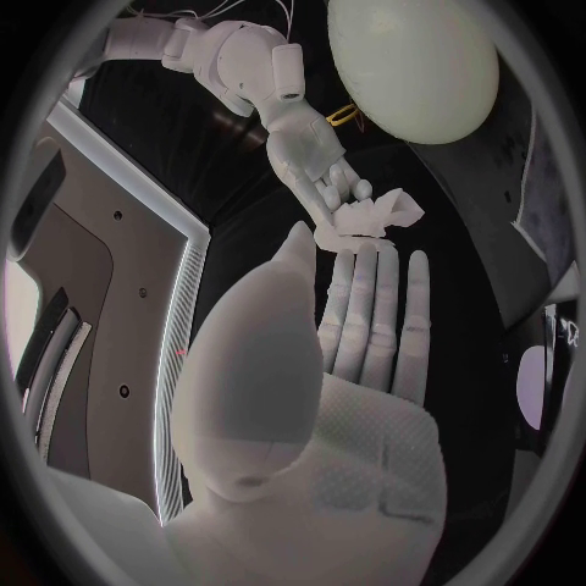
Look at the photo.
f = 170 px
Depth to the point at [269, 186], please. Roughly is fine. 1146 millimeters.
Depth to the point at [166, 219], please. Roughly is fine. 1123 millimeters.
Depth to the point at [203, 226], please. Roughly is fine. 1470 millimeters.
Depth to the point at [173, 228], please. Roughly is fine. 1187 millimeters.
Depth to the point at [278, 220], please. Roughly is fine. 981 millimeters.
